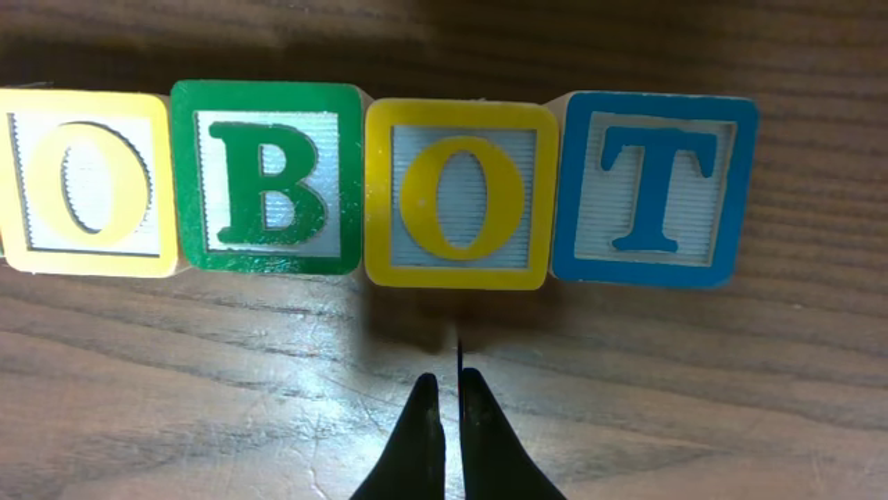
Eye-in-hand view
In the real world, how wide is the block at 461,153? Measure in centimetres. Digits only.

2.9

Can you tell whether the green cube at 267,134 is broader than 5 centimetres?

Nope

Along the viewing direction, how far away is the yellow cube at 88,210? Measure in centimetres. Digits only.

7.1

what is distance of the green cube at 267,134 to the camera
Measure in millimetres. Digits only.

69

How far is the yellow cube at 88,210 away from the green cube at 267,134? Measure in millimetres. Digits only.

32

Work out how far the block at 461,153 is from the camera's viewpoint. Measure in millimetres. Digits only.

69

